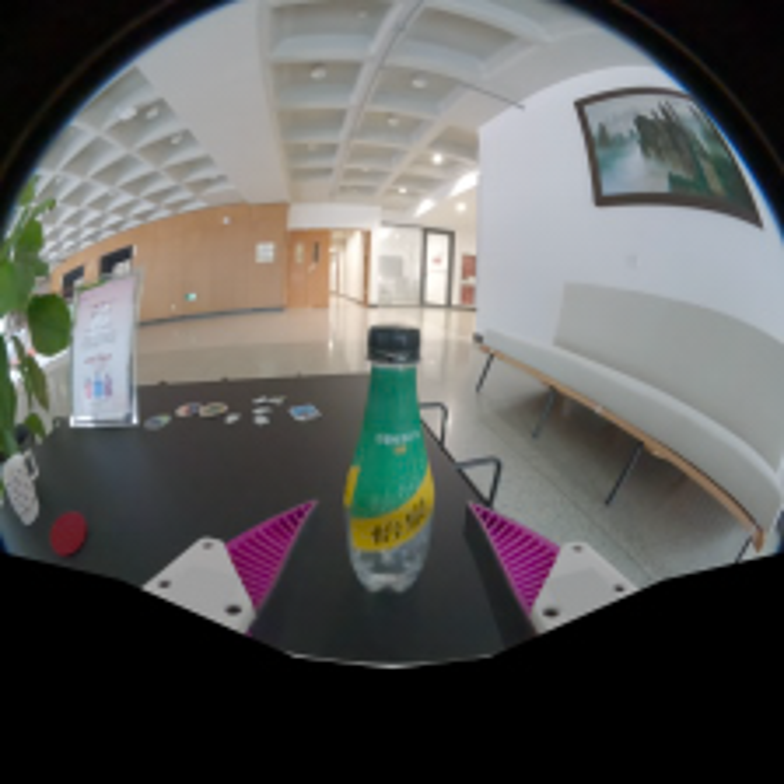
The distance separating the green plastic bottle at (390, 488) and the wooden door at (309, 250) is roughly 789.4 centimeters.
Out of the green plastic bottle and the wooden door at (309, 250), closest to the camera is the green plastic bottle.
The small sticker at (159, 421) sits 47.3 centimeters from the camera.
